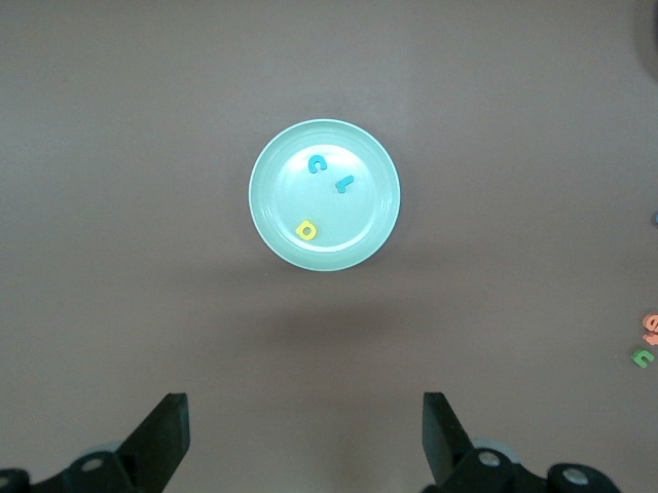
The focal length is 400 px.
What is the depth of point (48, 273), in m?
0.56
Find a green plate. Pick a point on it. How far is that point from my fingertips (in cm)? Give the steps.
Where the fingertips would meet: at (307, 401), depth ≈ 16.4 cm
Green plate: at (323, 184), depth ≈ 53.6 cm
Ahead = object depth - fingertip depth = 53.6 - 16.4 = 37.2 cm
Right of the fingertips ≈ -0.2 cm
Down from the fingertips ≈ -15.2 cm
Total distance = √(ahead² + right² + down²) = √(37.2² + (-0.2)² + (-15.2)²) = 40.2 cm
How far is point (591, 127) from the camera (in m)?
0.53
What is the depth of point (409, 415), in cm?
60.3
